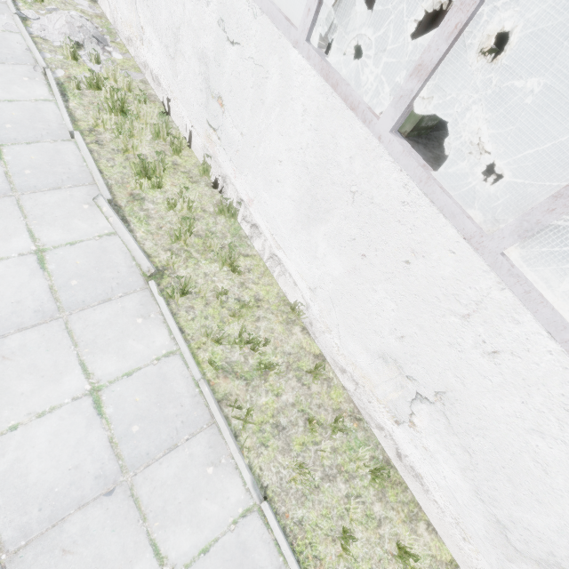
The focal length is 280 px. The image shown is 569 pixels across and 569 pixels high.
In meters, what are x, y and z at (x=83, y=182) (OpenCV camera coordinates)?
(-3.11, -1.57, 4.39)

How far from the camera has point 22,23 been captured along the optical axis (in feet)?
18.4

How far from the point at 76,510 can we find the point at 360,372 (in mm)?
3348

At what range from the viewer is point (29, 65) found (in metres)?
5.15

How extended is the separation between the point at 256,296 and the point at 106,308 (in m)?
2.02

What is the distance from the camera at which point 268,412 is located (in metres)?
3.71

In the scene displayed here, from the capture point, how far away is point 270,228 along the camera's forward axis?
170 inches

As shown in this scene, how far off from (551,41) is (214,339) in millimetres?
15627

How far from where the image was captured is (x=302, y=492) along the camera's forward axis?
3414 millimetres

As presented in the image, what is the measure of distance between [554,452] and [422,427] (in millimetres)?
1201

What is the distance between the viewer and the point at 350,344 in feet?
12.4

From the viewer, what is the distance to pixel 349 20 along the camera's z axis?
8.77 metres

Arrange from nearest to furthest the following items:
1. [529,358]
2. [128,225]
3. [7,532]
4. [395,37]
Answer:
[529,358], [7,532], [128,225], [395,37]

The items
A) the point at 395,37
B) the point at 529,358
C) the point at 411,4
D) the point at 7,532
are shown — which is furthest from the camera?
the point at 395,37

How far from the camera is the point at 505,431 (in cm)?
250

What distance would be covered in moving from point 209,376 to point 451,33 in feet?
13.0

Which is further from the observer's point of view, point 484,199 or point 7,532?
point 484,199

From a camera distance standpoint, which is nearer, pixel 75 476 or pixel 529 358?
pixel 529 358

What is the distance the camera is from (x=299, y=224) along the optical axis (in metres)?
3.75

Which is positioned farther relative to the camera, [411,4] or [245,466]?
[411,4]

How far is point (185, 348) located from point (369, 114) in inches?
128

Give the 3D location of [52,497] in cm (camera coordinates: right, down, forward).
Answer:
(-220, 202, 270)

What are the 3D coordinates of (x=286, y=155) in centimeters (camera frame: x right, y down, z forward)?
(3, -158, 347)
